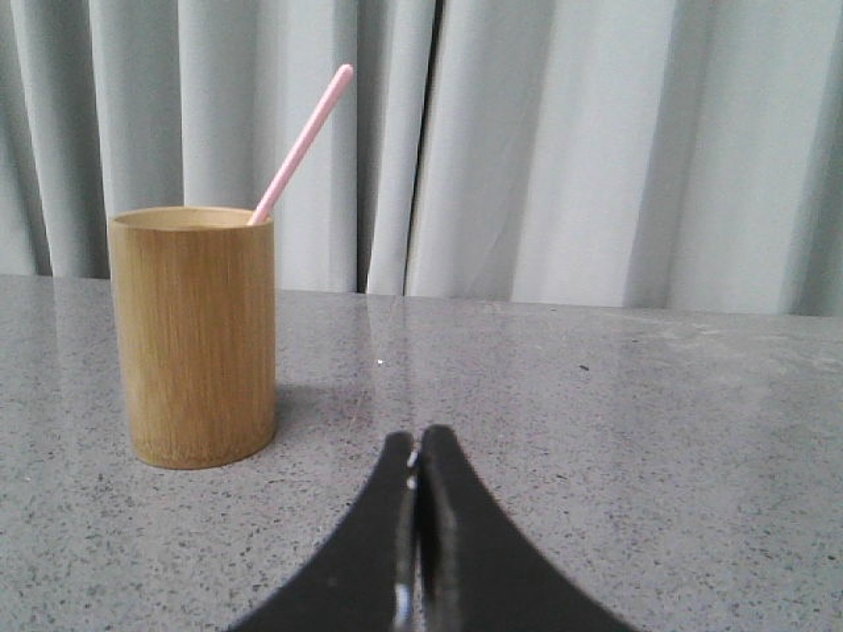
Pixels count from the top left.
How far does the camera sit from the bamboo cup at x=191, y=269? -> Roughly 0.313 m.
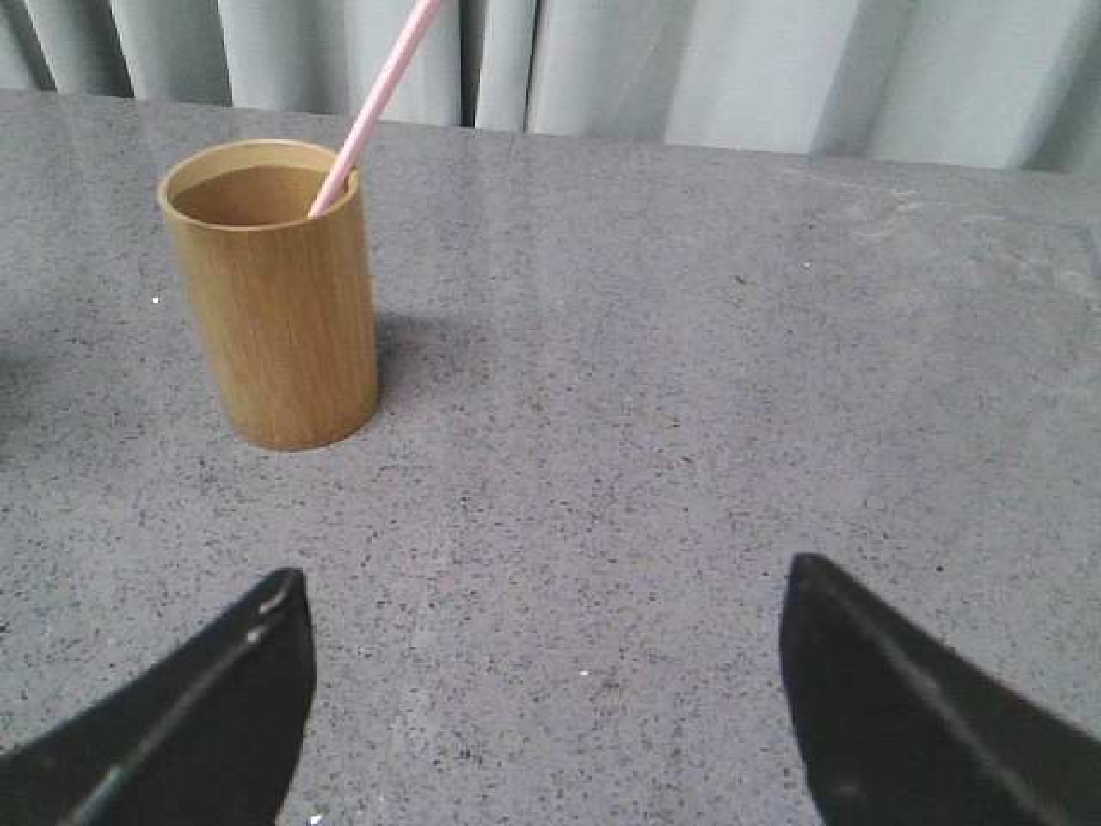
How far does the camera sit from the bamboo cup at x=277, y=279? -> Roughly 0.350 m.
